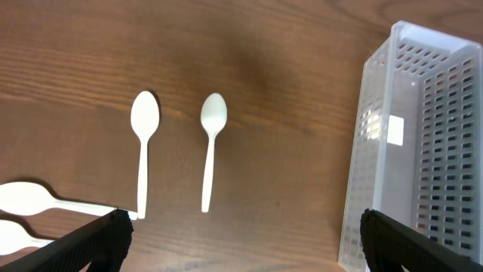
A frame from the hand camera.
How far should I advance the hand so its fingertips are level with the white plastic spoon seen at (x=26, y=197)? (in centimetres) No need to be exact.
Roughly 17 centimetres ahead of the tips.
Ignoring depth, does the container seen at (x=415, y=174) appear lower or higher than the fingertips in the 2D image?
The container seen at (x=415, y=174) is higher in the 2D image.
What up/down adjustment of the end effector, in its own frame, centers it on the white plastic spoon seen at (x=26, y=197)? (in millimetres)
The up/down move of the end effector in its own frame that lines it up with the white plastic spoon seen at (x=26, y=197) is 128 millimetres down.
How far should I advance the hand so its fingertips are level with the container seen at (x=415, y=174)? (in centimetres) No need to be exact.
Roughly 23 centimetres ahead of the tips.
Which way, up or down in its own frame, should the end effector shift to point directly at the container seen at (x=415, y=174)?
In the tool frame, pointing straight at the container seen at (x=415, y=174) requires the gripper to move down.
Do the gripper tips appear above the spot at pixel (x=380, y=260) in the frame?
Yes.
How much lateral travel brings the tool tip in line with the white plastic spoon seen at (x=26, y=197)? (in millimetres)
Roughly 270 millimetres to the left for the white plastic spoon seen at (x=26, y=197).
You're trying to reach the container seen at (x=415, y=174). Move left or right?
Confirmed: right.
